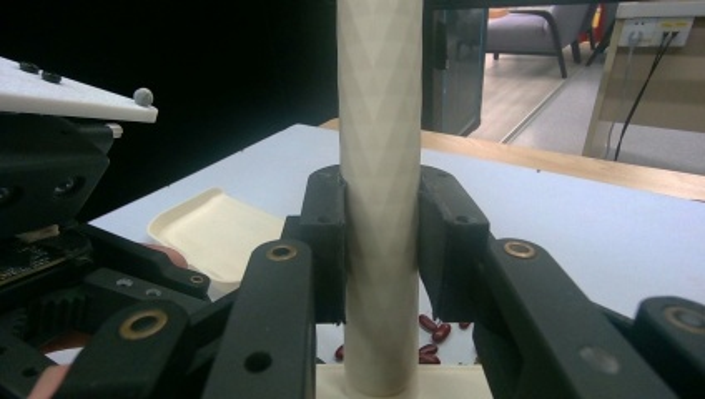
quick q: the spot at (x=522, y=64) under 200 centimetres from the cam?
No.

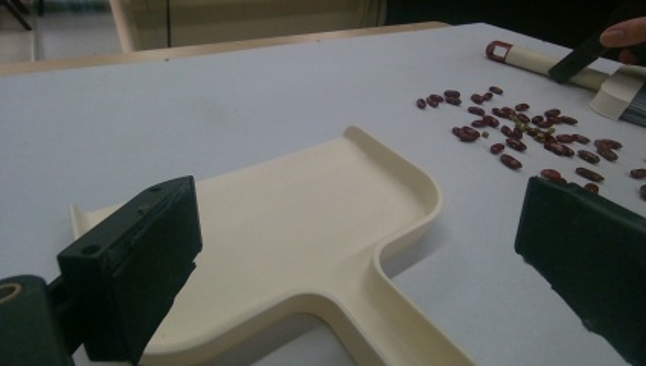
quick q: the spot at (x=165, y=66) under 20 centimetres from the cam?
No.

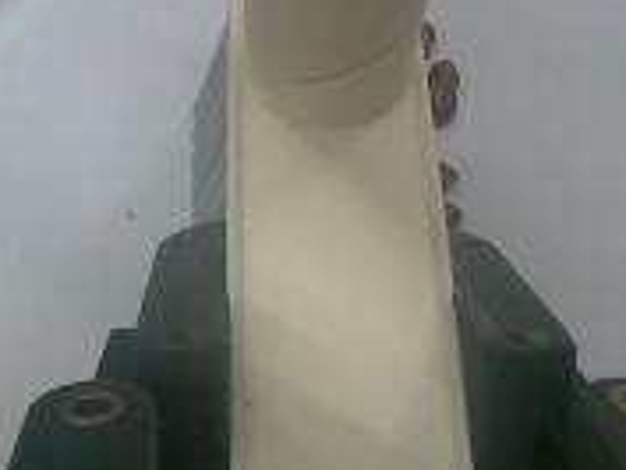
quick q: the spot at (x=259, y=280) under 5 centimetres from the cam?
No.

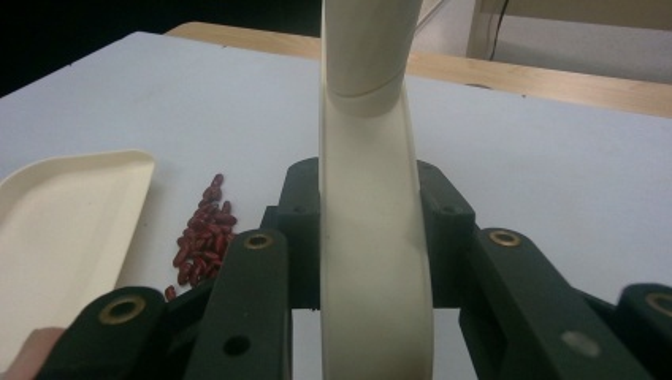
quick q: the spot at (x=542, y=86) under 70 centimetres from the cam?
Yes.

